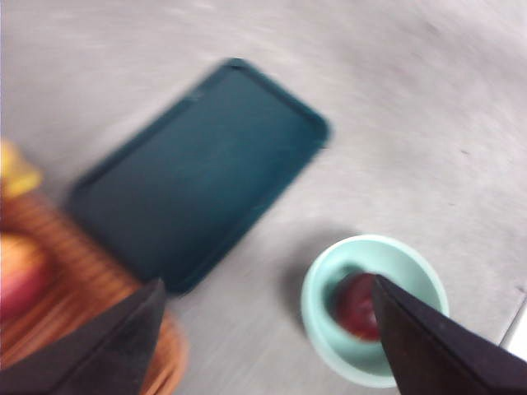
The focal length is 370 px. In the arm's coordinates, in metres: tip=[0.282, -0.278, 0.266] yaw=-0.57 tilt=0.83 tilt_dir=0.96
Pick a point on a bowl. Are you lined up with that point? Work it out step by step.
Bowl: at (359, 360)
Spot straight below the gripper: (260, 353)
Gap right in the picture ≈ 0.086 m
Gap up in the picture ≈ -0.007 m
Picture right, in the arm's axes = (cos(yaw), sin(yaw)) = (cos(-0.57), sin(-0.57)) = (0.842, -0.540)
Picture up, in the arm's axes = (-sin(yaw), cos(yaw)) = (0.540, 0.842)
Move = gap right · picture right + gap up · picture up = 0.086 · (0.842, -0.540) + (-0.007) · (0.540, 0.842) = (0.069, -0.052) m
Goal = tip + move = (0.282, -0.278) + (0.069, -0.052) = (0.351, -0.330) m
Length of the move = √(0.069² + (-0.052)²) = 0.086 m
Lined up (within 0.02 m)? 0.086 ≥ 0.02, so no
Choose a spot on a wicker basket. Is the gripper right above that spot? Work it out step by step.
Wicker basket: at (90, 283)
Spot straight below the gripper: (260, 353)
Gap right in the picture ≈ -0.140 m
Gap up in the picture ≈ 0.049 m
Picture right, in the arm's axes = (cos(yaw), sin(yaw)) = (cos(-0.57), sin(-0.57)) = (0.842, -0.540)
Picture up, in the arm's axes = (-sin(yaw), cos(yaw)) = (0.540, 0.842)
Move = gap right · picture right + gap up · picture up = -0.140 · (0.842, -0.540) + 0.049 · (0.540, 0.842) = (-0.091, 0.117) m
Goal = tip + move = (0.282, -0.278) + (-0.091, 0.117) = (0.191, -0.161) m
Length of the move = √((-0.091)² + 0.117²) = 0.148 m
Lined up (within 0.02 m)? 0.148 ≥ 0.02, so no
